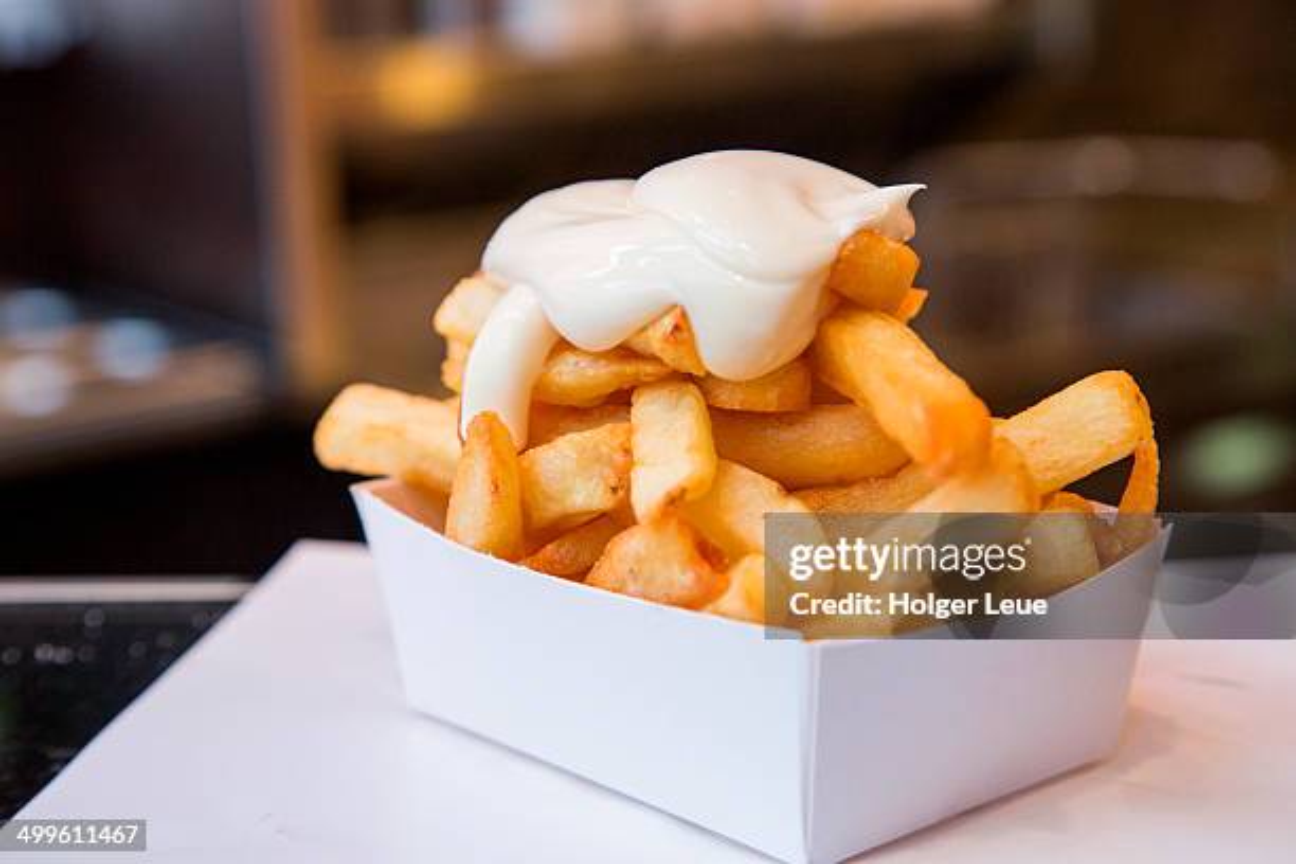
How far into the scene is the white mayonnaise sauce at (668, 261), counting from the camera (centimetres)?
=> 46.1
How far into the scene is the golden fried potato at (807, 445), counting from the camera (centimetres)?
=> 46.9
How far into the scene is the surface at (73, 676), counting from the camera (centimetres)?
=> 54.3
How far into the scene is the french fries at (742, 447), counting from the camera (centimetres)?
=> 47.4
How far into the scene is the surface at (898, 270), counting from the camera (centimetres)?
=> 46.5
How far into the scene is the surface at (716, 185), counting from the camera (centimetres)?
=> 46.4
